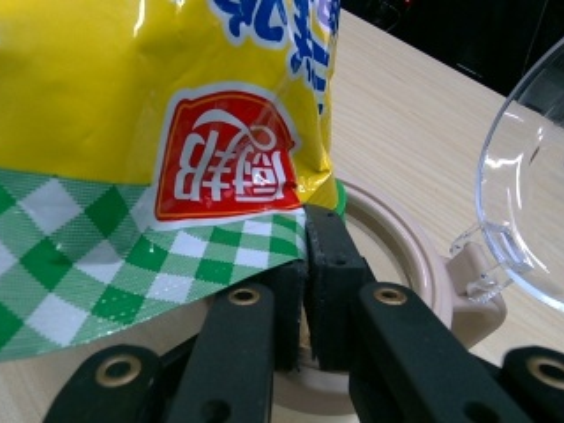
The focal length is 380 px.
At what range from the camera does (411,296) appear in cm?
7.4

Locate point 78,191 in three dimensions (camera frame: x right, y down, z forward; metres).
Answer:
(-0.035, -0.003, 0.064)

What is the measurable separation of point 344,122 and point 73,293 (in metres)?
0.312

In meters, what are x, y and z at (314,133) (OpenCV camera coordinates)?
(0.008, -0.020, 0.101)

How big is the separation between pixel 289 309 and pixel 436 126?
1.170 feet

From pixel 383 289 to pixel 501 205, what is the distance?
0.066 m

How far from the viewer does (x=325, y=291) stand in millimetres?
78

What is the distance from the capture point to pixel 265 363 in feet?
0.185

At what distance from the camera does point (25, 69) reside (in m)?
0.063

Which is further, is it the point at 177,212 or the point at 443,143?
the point at 443,143

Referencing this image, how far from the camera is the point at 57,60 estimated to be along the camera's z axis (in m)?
0.065

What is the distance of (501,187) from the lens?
0.120 metres

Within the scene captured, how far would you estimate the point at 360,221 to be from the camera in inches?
5.45

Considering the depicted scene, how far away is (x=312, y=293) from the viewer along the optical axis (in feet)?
0.268

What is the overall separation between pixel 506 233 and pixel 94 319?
11.2 cm

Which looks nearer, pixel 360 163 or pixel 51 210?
pixel 51 210

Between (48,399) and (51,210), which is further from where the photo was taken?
(48,399)

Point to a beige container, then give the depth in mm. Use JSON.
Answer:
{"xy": [418, 256], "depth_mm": 123}
